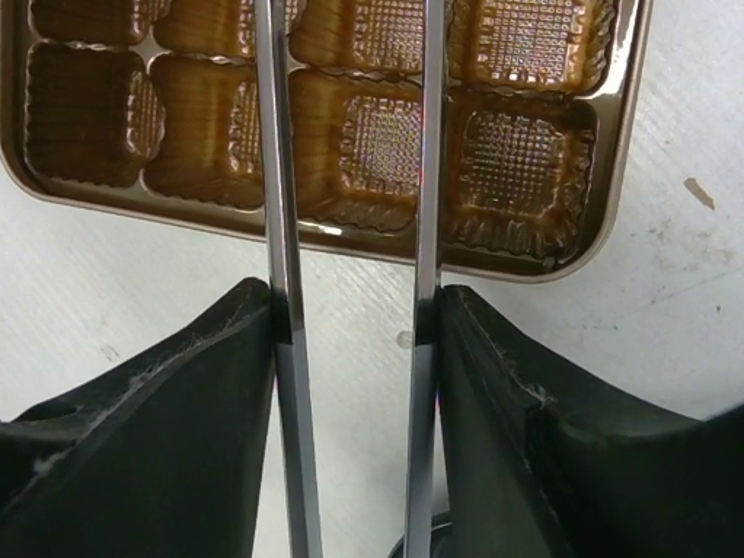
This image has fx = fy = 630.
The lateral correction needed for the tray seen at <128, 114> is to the left.
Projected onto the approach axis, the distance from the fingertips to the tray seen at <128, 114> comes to 9.8 centimetres.
